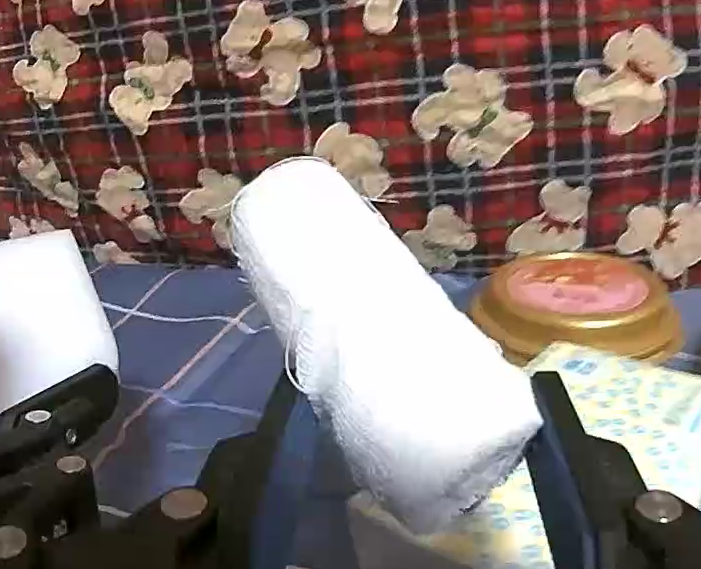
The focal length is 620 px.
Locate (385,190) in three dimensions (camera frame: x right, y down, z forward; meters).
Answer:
(0.025, -0.067, 0.437)

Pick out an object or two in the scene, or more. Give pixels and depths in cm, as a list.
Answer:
- sponge [24, 310]: 17.8 cm
- white gauze roll [379, 340]: 10.7 cm
- gold-lidded jar [574, 310]: 29.1 cm

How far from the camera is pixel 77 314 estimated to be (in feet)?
0.622

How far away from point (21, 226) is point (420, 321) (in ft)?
1.958

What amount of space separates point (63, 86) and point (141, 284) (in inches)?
7.06

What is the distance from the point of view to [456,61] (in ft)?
1.255

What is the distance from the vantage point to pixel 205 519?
0.242 feet

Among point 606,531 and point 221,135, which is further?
point 221,135

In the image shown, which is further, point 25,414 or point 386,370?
point 25,414

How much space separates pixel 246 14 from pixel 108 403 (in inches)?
12.21

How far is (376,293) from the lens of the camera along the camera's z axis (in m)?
0.113

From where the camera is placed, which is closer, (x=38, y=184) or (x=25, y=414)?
(x=25, y=414)

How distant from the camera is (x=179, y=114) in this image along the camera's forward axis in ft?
1.460

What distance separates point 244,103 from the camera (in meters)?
0.430

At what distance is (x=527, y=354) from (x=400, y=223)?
0.607ft

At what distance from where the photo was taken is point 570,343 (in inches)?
11.06

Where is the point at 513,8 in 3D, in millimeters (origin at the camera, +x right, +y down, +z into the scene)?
(103, -177, 357)

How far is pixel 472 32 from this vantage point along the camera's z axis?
0.371m
